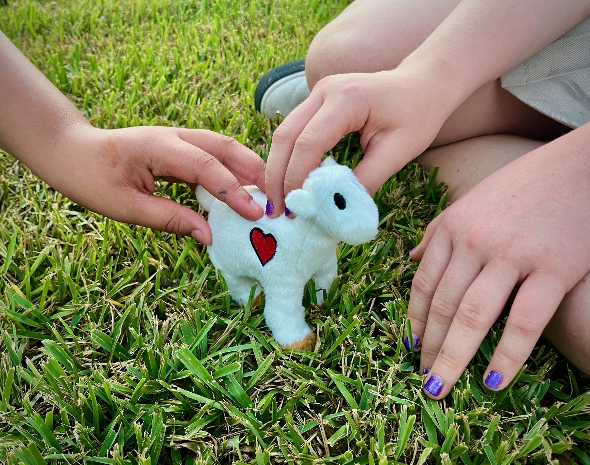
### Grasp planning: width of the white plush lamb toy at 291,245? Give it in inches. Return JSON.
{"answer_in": 4.7}

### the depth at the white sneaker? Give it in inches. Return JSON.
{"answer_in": 25.9}

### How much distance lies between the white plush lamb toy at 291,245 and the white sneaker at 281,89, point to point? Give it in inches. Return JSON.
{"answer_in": 11.7}

